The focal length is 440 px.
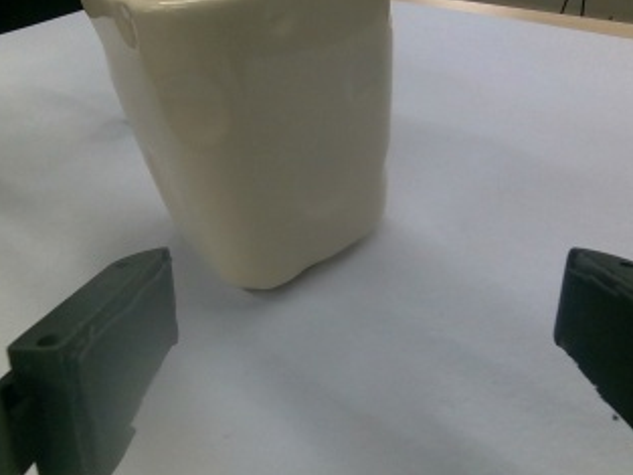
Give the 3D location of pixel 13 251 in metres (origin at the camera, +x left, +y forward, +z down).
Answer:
(0.141, 0.206, 0.007)

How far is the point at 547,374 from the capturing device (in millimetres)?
141

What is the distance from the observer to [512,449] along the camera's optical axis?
0.12 meters

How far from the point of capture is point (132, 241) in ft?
0.67

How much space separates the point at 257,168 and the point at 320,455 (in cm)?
8.7

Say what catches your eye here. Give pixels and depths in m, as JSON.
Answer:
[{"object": "cup", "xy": [261, 126], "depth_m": 0.124}]

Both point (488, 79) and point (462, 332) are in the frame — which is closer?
point (462, 332)

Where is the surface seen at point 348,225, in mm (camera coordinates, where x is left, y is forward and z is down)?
(-13, 172, -5)

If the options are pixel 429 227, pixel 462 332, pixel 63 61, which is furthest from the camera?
pixel 63 61

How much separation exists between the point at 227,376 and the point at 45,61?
380mm

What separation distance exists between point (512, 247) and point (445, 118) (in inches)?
4.36

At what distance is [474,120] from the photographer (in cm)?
25.9

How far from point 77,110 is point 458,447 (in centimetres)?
31.9

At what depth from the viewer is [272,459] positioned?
12.8cm

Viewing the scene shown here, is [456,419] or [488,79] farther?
[488,79]

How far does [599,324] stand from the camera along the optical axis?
0.250ft

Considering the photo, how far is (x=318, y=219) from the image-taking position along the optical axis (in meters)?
0.16

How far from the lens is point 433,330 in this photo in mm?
157
